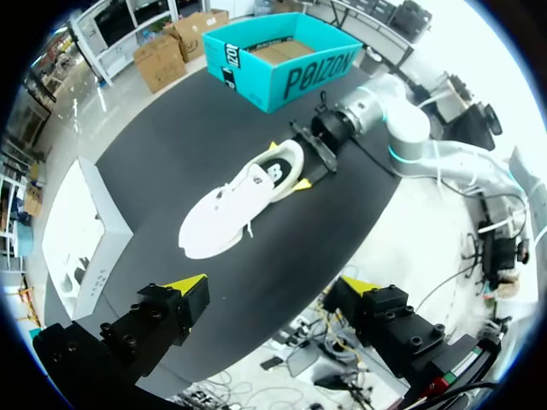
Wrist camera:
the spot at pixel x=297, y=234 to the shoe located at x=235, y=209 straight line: 0.155m
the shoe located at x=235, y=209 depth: 0.284m
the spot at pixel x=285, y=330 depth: 0.902m
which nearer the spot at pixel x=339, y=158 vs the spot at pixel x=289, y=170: the spot at pixel x=289, y=170
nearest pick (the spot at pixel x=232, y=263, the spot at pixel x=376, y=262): the spot at pixel x=232, y=263
